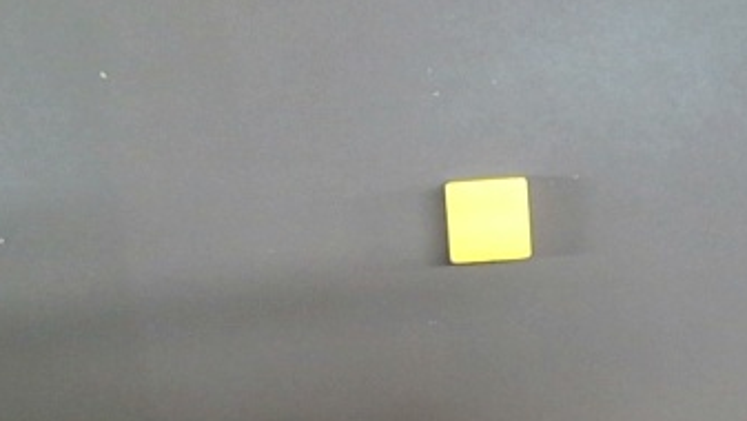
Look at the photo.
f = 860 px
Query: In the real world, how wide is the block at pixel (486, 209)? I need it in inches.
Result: The block at pixel (486, 209): about 1.9 in.
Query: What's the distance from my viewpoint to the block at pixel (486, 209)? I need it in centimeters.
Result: Roughly 52.6 cm.
